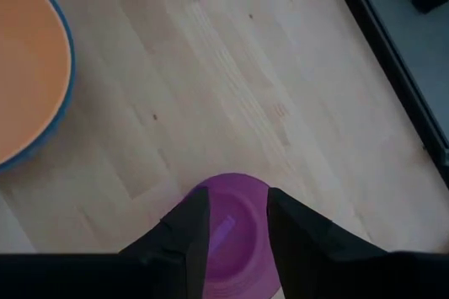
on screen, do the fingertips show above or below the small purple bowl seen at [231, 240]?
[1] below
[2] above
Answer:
[2] above
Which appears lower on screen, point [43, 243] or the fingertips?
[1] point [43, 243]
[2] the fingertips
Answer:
[1] point [43, 243]
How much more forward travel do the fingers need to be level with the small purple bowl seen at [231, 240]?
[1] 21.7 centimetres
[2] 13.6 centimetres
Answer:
[2] 13.6 centimetres
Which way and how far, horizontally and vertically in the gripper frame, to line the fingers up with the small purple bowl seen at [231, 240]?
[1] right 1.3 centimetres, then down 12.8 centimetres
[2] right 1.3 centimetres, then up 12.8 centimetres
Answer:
[1] right 1.3 centimetres, then down 12.8 centimetres
